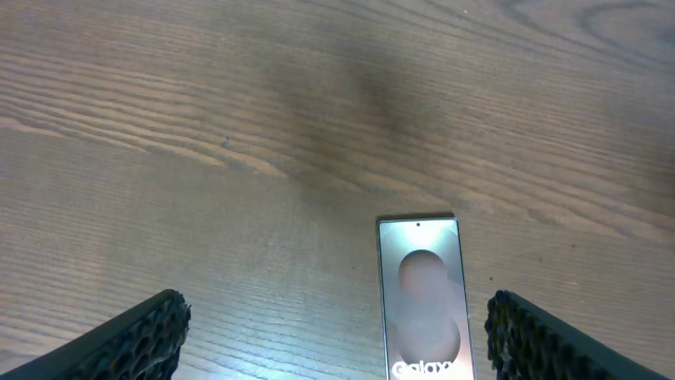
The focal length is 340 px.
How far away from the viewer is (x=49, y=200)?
31.3cm

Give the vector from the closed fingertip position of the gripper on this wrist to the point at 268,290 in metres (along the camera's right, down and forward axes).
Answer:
(-0.064, 0.057, 0.213)

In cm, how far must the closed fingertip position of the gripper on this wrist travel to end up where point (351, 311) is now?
22.7

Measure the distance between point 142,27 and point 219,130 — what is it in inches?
5.66

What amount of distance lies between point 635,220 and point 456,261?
0.652ft

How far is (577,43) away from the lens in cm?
38.5

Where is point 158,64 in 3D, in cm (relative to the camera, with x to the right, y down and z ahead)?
(-18.6, -12.8, 34.9)

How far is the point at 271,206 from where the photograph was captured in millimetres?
324

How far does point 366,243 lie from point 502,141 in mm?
177

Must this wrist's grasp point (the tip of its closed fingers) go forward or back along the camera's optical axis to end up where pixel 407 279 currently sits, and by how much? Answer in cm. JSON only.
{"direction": "forward", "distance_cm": 21.4}

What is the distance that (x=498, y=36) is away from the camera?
0.38 metres

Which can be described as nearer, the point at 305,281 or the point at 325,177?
the point at 305,281

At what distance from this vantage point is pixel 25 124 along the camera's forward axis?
1.073ft

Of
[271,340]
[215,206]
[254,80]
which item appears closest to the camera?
[271,340]

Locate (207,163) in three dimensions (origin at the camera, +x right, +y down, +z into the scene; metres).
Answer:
(-0.128, -0.026, 0.330)

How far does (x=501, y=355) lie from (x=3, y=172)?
1.397ft

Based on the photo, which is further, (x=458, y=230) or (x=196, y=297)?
(x=458, y=230)

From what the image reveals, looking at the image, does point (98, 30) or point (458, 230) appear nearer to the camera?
point (458, 230)

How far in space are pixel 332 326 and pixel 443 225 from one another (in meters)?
0.14

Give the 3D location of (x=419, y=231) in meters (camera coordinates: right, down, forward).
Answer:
(0.073, 0.038, 0.317)

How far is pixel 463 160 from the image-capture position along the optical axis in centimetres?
34.6

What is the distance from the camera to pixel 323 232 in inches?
12.68

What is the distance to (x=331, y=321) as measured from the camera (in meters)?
0.31

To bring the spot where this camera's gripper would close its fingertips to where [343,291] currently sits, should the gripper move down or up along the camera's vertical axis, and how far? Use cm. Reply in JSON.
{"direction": "down", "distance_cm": 5.9}

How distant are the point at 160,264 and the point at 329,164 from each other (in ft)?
0.59

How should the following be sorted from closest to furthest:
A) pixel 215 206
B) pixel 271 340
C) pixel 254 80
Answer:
pixel 271 340, pixel 215 206, pixel 254 80

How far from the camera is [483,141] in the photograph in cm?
35.2
